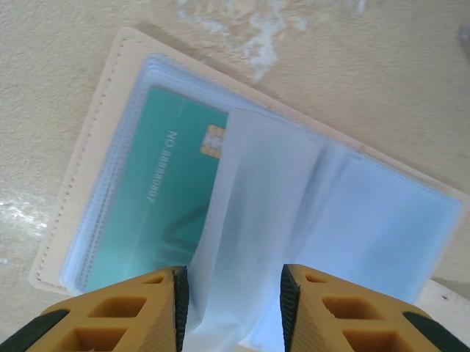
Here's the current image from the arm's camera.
Prompt: My fingers vs the teal credit card at x=154, y=191: how far apart, left to right? No need to be exact.
Response: Relative to the jaws, the side-to-side position of the teal credit card at x=154, y=191 is 31 millimetres to the left.

Prompt: Looking at the image, is the beige card holder at x=111, y=110 situated on the gripper's left or right?
Response: Measured against the claw, the beige card holder at x=111, y=110 lies left.

Prompt: In the wrist camera's image, what's the vertical gap between the beige card holder at x=111, y=110 and the gripper's pointing direction? No need to be exact.
Response: In the eye-in-hand camera, the up/down gap between the gripper's aim and the beige card holder at x=111, y=110 is 45 millimetres up.

Prompt: would 60 millimetres of forward travel leave the gripper short of the teal credit card at x=154, y=191
Response: No

Prompt: How far must you still advance to be level with the beige card holder at x=111, y=110? No need to be exact.
Response: The fingertips would draw level with the beige card holder at x=111, y=110 after a forward move of 39 millimetres.

